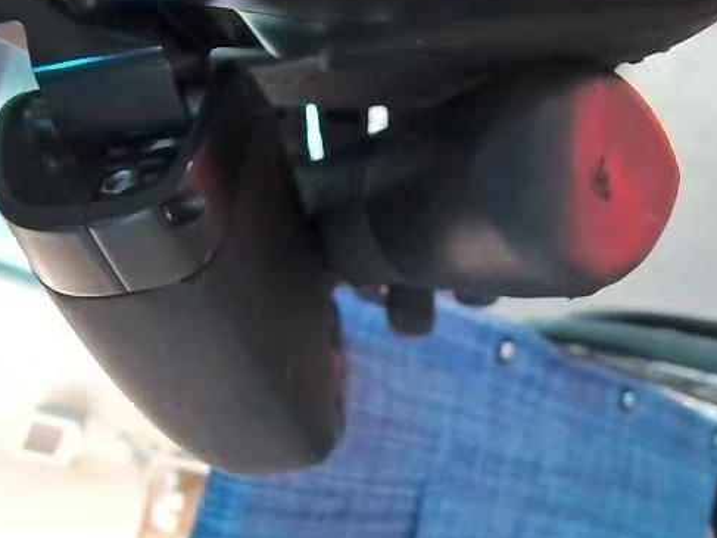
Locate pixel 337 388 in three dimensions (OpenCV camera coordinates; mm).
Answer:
(-4, 23, 87)

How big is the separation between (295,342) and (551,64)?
0.054m

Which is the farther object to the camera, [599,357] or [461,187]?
[599,357]

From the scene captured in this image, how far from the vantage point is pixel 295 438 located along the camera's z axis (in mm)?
78

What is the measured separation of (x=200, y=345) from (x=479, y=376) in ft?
0.556

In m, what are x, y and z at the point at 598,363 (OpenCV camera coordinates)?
(0.128, 0.050, 0.237)

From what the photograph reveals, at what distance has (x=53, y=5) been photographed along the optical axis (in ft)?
0.169

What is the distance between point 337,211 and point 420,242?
18 millimetres

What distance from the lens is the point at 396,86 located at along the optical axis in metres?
0.063

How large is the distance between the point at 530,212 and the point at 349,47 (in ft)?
0.104

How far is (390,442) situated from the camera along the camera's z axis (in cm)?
18.5

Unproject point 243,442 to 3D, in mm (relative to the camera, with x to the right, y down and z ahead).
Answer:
(-19, 29, 76)

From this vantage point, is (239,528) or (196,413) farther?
(239,528)

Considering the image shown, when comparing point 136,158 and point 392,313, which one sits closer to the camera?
point 136,158

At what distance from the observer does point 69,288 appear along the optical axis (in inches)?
2.21

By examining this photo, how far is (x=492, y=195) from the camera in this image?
0.188ft

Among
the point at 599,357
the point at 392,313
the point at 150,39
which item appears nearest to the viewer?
the point at 150,39

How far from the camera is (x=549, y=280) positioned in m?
0.060

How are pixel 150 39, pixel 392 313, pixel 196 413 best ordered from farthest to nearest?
pixel 392 313 → pixel 196 413 → pixel 150 39

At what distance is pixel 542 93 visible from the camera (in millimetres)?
55

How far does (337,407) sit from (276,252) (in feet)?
0.120

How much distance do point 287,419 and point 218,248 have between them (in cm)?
3.4

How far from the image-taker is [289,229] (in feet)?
0.233
